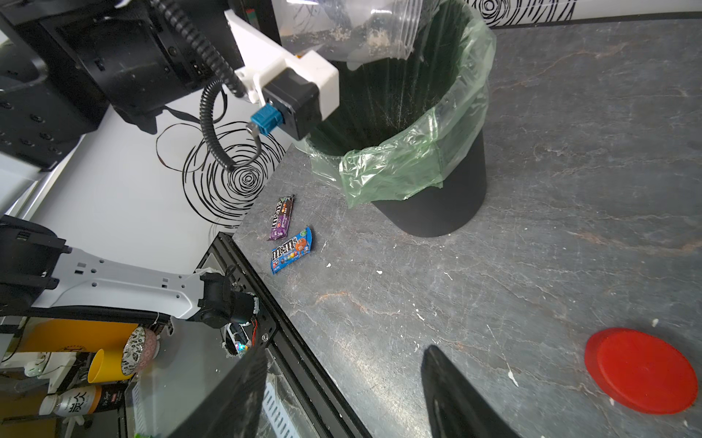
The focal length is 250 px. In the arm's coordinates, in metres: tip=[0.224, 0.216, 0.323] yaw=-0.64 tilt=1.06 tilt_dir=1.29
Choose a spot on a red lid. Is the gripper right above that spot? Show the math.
Red lid: at (634, 380)
Where the gripper would land: (467, 359)
Offset right in the image ~ 0.146 m
Offset up in the image ~ -0.016 m
Image right, in the arm's axes = (cos(yaw), sin(yaw)) = (cos(-0.64), sin(-0.64)) = (0.802, -0.597)
Image up, in the arm's axes = (-sin(yaw), cos(yaw)) = (0.597, 0.802)
Move = offset right * image right + offset up * image up = 0.146 * (0.802, -0.597) + (-0.016) * (0.597, 0.802) = (0.108, -0.100) m
Goal = tip + move = (0.224, 0.216) + (0.108, -0.100) = (0.332, 0.116) m
Distance to move = sqrt(0.108**2 + (-0.100)**2) = 0.147 m
Lined up (within 0.02 m)? 0.147 >= 0.02, so no
